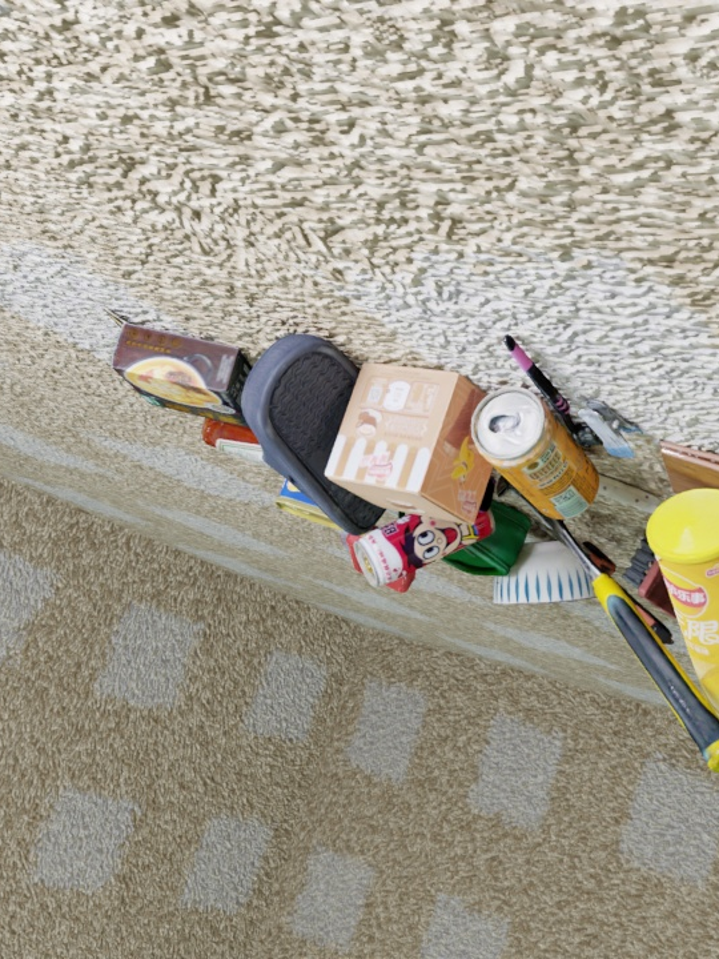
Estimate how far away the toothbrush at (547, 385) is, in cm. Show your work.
Edge pixels: (504, 337), (593, 447)
True span across the view ≈ 9.6 cm
Span in the image = √((593 − 504)² + (447 − 337)²) = 141 px
Focal length ≈ 1220 px
Distance from the camera = focal length × true span / span in the image = 1220 × 9.6 / 141 = 83.1 cm
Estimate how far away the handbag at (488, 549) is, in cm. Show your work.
Edge pixels: (521, 510), (467, 573)
True span across the view ≈ 8.9 cm
Span in the image = √((521 − 467)² + (573 − 510)²) = 83 px
Distance from the camera = focal length × true span / span in the image = 1220 × 8.9 / 83 = 130.8 cm
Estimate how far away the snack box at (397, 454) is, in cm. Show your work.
Edge pixels: (340, 424), (492, 471)
True span across the view ≈ 12.0 cm
Span in the image = √((492 − 340)² + (471 − 424)²) = 159 px
Distance from the camera = focal length × true span / span in the image = 1220 × 12.0 / 159 = 92.1 cm
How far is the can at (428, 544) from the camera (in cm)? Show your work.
Edge pixels: (356, 570), (493, 521)
True span across the view ≈ 14.3 cm
Span in the image = √((493 − 356)² + (570 − 521)²) = 145 px
Distance from the camera = focal length × true span / span in the image = 1220 × 14.3 / 145 = 120.3 cm
